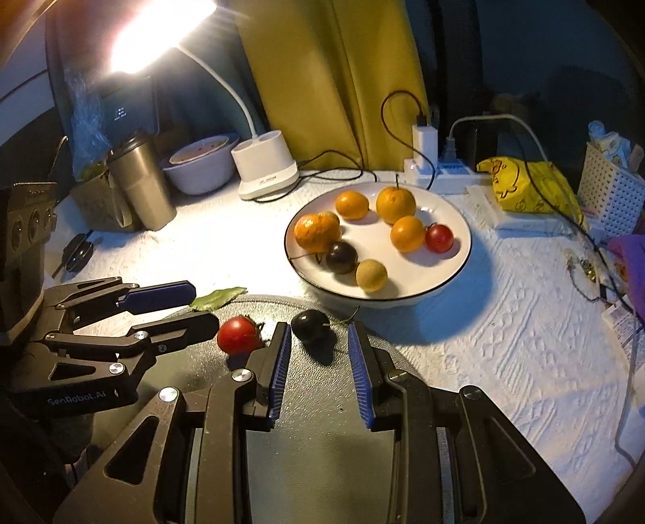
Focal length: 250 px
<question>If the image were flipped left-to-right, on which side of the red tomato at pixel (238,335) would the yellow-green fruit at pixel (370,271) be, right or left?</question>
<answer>left</answer>
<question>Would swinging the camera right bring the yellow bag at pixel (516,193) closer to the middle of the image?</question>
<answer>yes</answer>
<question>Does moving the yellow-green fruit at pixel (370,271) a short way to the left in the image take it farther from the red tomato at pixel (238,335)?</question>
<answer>no</answer>
